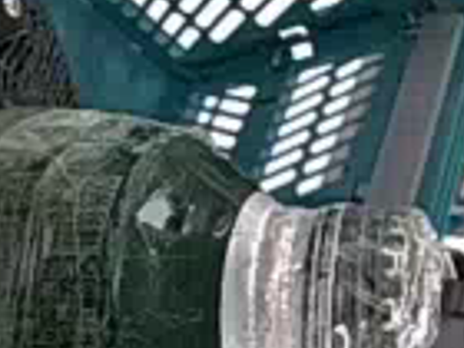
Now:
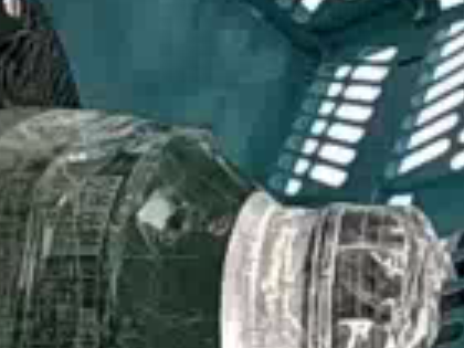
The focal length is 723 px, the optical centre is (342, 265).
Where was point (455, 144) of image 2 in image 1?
[300, 174]
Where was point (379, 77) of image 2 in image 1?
[242, 112]
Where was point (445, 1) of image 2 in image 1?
[296, 53]
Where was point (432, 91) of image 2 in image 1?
[283, 128]
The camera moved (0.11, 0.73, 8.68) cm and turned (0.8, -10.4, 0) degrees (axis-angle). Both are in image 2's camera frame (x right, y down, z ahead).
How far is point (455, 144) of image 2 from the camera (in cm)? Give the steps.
Same point in image 1: (300, 174)
Lens distortion: small
With the camera's turn undone = (300, 174) rotated by (-0.8, 10.4, 0) degrees = (432, 184)
Parallax in y = 184 - 144 = 40 px
Pixels from centre = 184 - 265 = -81 px
Depth = (focal length * move down - pixels from centre * move ahead) / parallax = (723 * 0.73 - (-81) * 8.68) / 40 = (527.79 - (-703.08)) / 40 = 1230.87 / 40 = 30.8 cm
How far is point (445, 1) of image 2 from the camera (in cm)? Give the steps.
Same point in image 1: (296, 53)
Lens distortion: small
With the camera's turn undone = (296, 53) rotated by (-0.8, 10.4, 0) degrees = (428, 63)
Parallax in y = 63 - 1 = 62 px
Pixels from centre = 63 - 265 = -202 px
Depth = (focal length * move down - pixels from centre * move ahead) / parallax = (723 * 0.73 - (-202) * 8.68) / 62 = (527.79 - (-1753.36)) / 62 = 2281.15 / 62 = 36.8 cm
